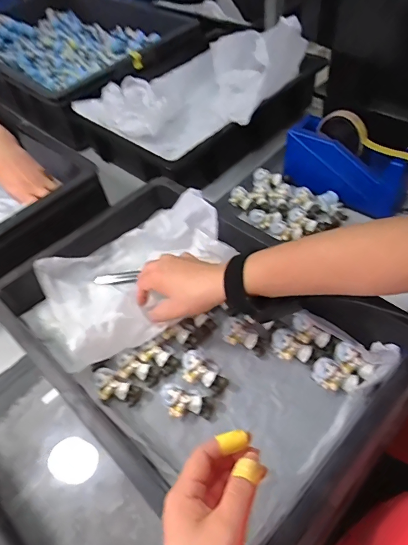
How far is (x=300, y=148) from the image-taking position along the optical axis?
0.61 metres

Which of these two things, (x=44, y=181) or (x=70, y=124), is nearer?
(x=44, y=181)

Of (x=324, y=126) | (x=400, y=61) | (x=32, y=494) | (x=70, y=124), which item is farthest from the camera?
(x=70, y=124)

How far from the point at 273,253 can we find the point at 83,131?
552mm

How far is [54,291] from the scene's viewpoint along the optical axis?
1.681 ft

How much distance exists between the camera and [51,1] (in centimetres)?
110.3

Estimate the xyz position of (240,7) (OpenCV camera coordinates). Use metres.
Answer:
(0.103, -0.716, 1.082)

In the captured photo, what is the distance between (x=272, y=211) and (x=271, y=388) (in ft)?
1.02

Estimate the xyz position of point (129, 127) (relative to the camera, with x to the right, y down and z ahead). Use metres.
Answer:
(-0.139, -0.268, 0.730)

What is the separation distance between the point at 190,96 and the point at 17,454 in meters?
0.76

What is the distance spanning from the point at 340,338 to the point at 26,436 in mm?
403

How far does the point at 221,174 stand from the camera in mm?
707

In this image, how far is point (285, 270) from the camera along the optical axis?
0.37 m

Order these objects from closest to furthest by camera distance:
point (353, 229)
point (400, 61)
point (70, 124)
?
point (353, 229) → point (400, 61) → point (70, 124)

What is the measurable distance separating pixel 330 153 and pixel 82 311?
440 millimetres

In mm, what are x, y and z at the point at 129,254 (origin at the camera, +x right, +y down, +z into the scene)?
(-112, -24, 567)

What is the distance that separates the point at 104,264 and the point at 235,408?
0.942ft

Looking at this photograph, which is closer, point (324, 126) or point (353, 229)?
point (353, 229)

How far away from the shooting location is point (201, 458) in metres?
0.26

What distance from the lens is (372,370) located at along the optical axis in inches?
16.00

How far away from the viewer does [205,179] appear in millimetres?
703

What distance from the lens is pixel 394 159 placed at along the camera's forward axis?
1.722ft

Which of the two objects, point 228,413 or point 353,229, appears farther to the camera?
point 228,413
